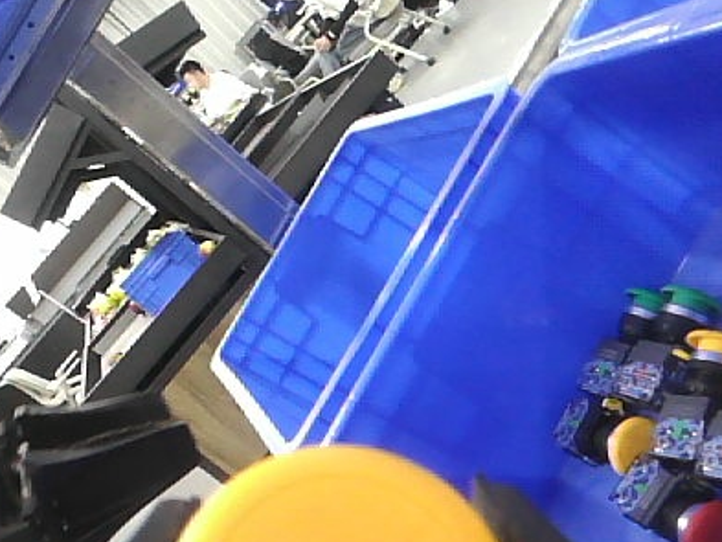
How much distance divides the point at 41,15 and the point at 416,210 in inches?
17.38

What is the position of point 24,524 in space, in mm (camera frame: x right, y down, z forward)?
(-136, 102, 357)

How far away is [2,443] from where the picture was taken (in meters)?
0.39

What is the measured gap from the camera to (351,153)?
1.02 m

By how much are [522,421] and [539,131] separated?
19.2 cm

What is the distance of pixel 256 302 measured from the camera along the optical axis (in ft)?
3.31

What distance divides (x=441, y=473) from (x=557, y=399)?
0.09m

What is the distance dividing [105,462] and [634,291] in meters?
0.37

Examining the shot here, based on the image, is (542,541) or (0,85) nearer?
(542,541)

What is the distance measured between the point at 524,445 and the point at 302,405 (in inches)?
17.27

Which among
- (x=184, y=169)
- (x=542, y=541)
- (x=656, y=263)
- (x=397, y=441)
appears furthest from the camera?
(x=184, y=169)

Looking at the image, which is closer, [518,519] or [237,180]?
[518,519]

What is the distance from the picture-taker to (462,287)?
0.59 m

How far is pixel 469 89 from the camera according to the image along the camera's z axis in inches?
28.83

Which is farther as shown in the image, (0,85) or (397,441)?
(0,85)

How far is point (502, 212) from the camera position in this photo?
59.6cm

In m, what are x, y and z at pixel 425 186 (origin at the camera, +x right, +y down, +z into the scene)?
(0.072, -0.094, 1.024)

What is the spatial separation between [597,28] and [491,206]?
0.441 feet

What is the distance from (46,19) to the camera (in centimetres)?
87.6

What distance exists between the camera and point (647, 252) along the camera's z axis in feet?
2.06

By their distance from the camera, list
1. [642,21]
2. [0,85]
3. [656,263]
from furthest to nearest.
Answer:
[0,85]
[656,263]
[642,21]

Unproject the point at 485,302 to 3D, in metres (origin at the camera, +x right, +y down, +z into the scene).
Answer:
(0.082, 0.021, 0.597)

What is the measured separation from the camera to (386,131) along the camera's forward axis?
3.034 ft
